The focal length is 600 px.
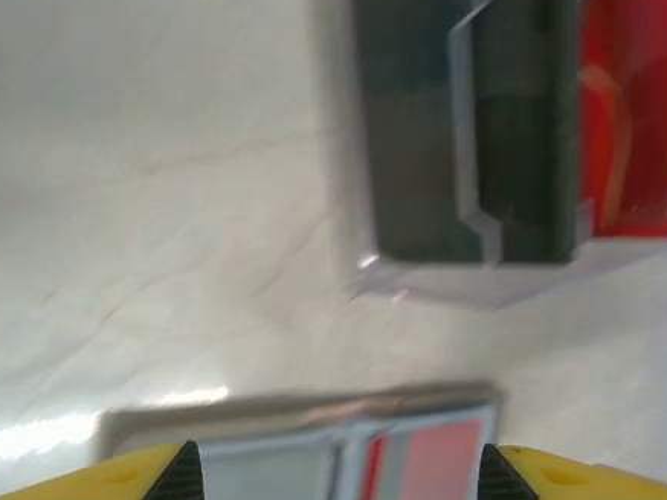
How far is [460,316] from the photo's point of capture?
0.743ft

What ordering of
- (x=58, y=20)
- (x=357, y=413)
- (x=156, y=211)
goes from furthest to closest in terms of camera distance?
(x=357, y=413)
(x=156, y=211)
(x=58, y=20)

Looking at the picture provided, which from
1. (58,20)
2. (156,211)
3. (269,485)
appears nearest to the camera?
(58,20)

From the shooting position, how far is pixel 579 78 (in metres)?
0.153

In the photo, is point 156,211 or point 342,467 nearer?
point 156,211

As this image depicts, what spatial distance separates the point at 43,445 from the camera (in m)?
0.147

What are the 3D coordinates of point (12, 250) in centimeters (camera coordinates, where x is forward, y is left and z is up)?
(13.5, 7.2, 0.0)

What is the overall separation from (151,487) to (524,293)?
20.1 cm

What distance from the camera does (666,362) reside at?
33.5 cm

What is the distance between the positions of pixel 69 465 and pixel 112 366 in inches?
1.07

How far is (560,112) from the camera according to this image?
153 millimetres

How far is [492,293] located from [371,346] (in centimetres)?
6.1

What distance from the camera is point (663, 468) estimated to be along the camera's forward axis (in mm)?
363

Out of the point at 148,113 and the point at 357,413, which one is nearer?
the point at 148,113

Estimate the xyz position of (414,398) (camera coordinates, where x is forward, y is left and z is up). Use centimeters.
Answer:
(21.9, -3.0, -5.4)

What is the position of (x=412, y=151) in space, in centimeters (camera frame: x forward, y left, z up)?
(17.2, -2.3, 2.8)

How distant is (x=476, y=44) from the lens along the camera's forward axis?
15.6cm

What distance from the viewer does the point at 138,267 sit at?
0.499ft

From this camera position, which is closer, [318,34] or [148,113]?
[148,113]

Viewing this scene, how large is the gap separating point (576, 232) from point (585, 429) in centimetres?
17.7

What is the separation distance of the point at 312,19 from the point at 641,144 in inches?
4.05

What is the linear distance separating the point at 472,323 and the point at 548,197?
83 mm

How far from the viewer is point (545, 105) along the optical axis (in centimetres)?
15.6
